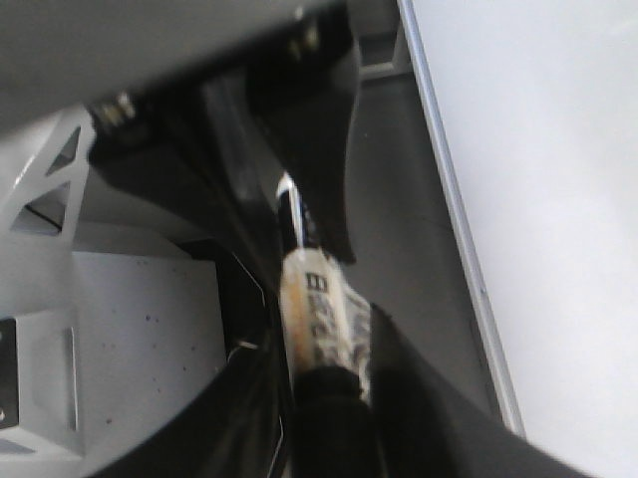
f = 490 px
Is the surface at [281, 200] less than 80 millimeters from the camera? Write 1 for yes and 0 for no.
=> 0
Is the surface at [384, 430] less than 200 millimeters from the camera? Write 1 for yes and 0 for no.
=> 1
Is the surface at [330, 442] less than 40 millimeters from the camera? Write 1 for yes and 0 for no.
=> 0
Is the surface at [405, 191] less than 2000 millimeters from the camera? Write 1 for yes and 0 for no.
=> 1
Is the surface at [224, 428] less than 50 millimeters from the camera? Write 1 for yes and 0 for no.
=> 0
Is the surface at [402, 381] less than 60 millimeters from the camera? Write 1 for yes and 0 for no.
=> 0
